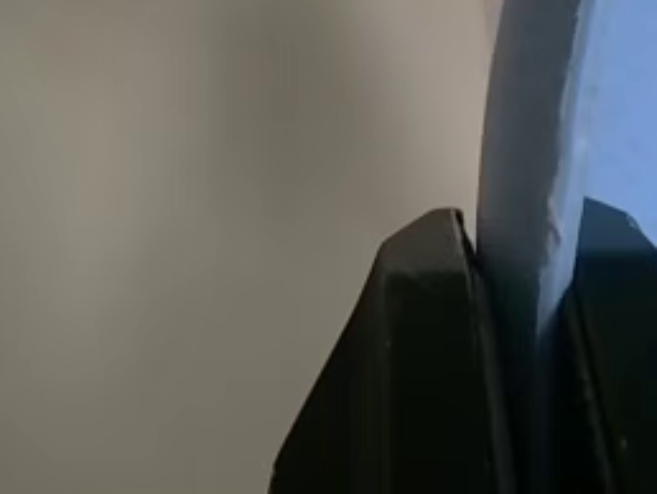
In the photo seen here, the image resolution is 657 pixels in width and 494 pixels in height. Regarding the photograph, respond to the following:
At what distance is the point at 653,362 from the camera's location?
67mm

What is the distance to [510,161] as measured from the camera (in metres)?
0.076

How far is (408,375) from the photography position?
6.7 centimetres

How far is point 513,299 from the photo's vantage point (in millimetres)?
75

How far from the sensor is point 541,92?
0.239 feet

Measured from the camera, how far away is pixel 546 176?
7.2 cm

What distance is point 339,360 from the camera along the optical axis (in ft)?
0.234

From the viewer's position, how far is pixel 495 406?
66 millimetres
